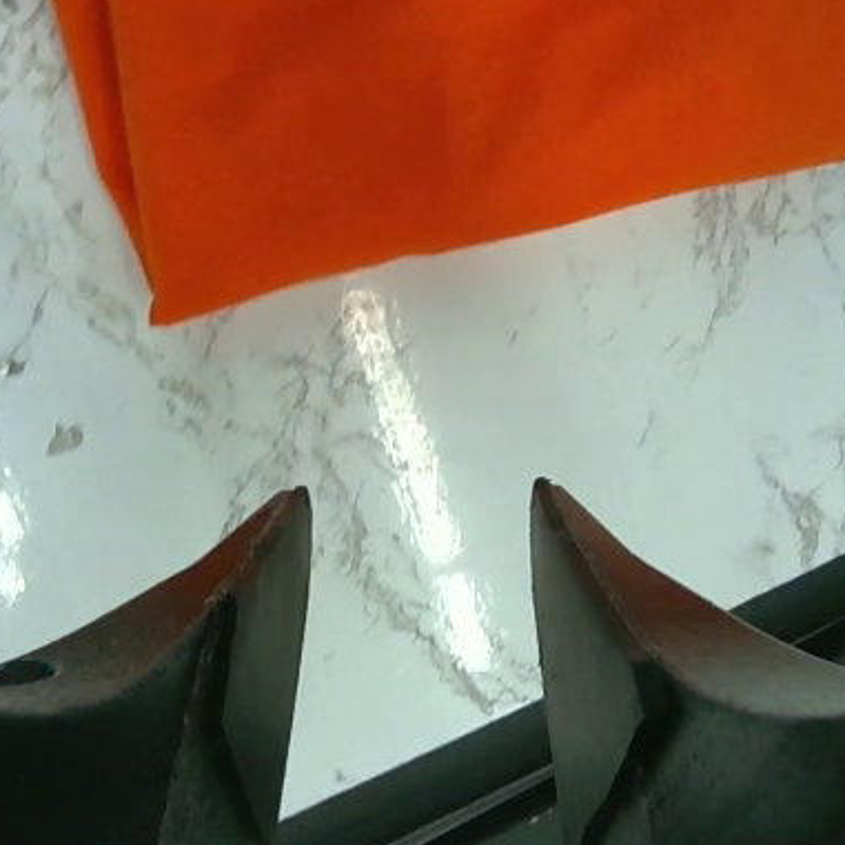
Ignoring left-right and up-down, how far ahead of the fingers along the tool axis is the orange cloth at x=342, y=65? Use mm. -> 135 millimeters
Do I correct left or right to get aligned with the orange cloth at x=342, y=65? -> left
